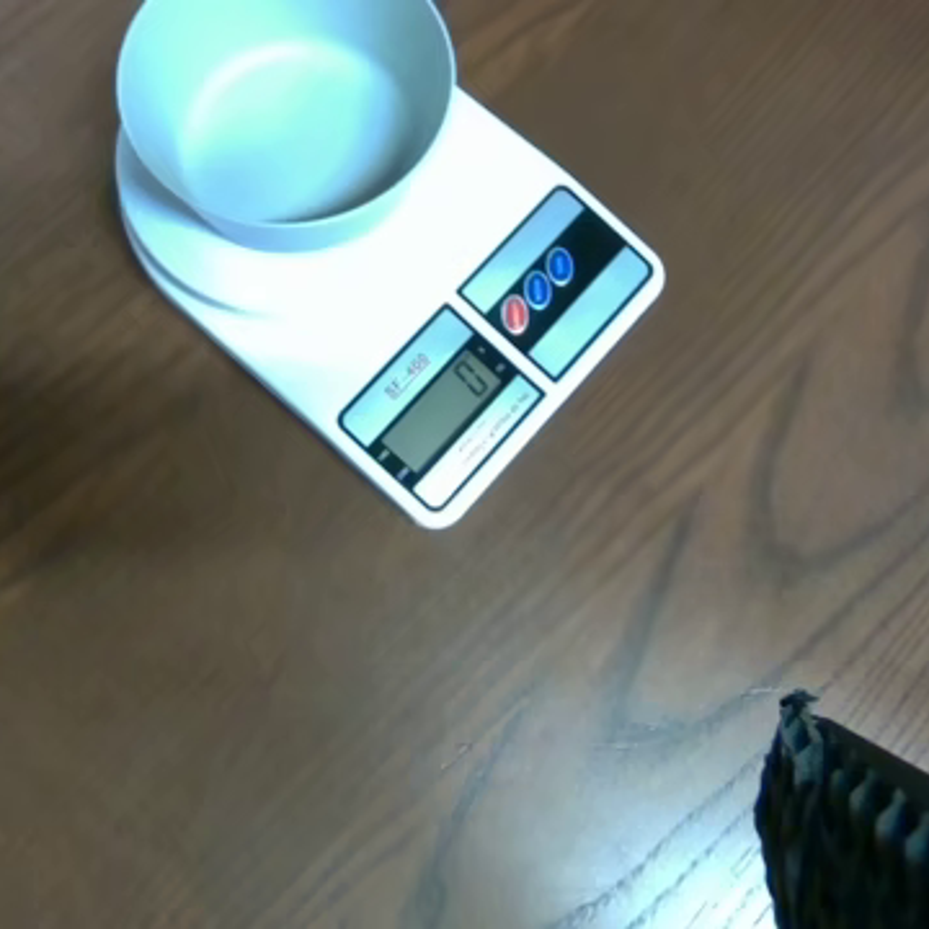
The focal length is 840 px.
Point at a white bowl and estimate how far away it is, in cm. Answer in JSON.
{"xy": [285, 117], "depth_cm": 34.2}
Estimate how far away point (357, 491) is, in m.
0.348
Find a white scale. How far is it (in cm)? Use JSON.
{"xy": [512, 349], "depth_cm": 34.4}
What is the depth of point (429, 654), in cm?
33.4
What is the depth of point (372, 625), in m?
0.337
